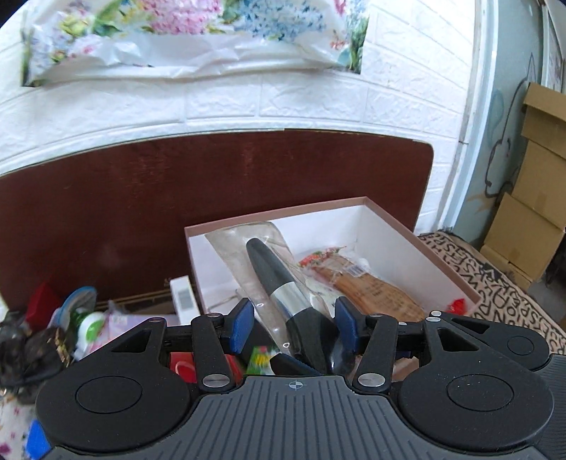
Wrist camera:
Input: Estimate depth: the spot at 96,370. Measure in cm. Number only.
Output: 5.3
Input: How far does the camera sit from the spot at 99,258, in cm? Number only.
Output: 28.9
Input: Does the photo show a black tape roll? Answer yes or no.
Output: no
Input: Determine the distance from the pink-rimmed white box seen at 400,230 to the spot at 425,168. Measure in cm. Number only. Write None for anything that's not in the picture.
Output: 22.0
Input: Can you see a dark wooden board? Answer yes or no.
Output: yes
